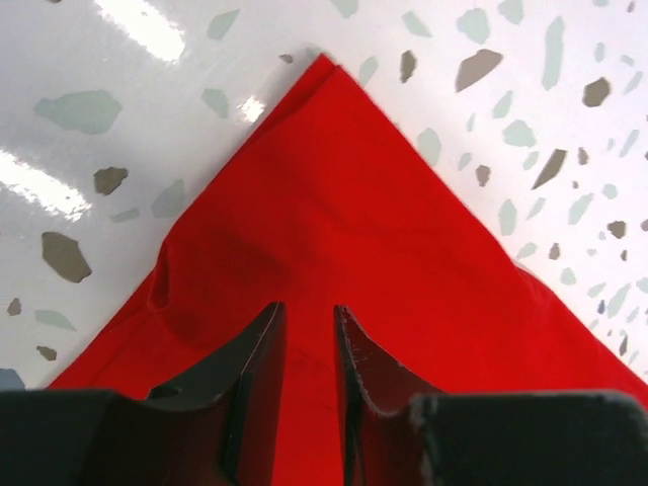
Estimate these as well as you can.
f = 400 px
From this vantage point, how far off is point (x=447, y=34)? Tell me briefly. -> Roughly 16.8 centimetres.
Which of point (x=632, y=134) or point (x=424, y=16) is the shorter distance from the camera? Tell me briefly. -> Point (x=424, y=16).
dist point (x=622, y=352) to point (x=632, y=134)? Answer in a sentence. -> That's roughly 16.8 centimetres.
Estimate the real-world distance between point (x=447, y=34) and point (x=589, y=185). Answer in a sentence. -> The distance is about 12.9 centimetres.
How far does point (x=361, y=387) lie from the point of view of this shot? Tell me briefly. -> 7.4 centimetres, roughly.
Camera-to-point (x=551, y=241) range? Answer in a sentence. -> That's 23.0 centimetres.
